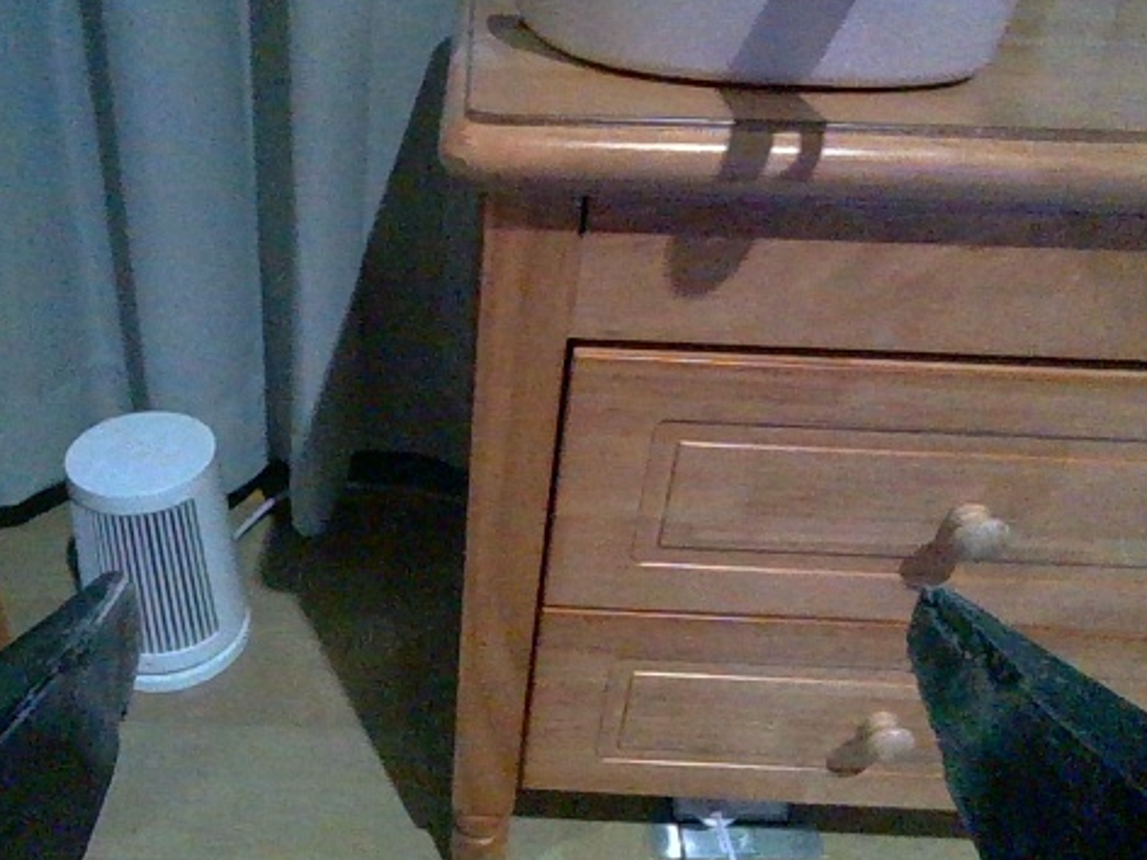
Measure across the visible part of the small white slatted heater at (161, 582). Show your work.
Actual size ≈ 22.4 cm
Edges: (128, 414), (183, 687)
Apparent size = √((183 - 128)² + (687 - 414)²) = 278 px
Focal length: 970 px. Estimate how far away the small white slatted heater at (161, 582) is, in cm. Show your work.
Depth = focal length × actual size / apparent size = 970 × 22.4 / 278 = 78.2 cm
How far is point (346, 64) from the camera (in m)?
0.687
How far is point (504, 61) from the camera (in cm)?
43.4
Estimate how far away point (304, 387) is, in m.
0.813
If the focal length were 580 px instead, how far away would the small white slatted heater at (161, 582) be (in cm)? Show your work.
Depth = focal length × actual size / apparent size = 580 × 22.4 / 278 = 46.7 cm
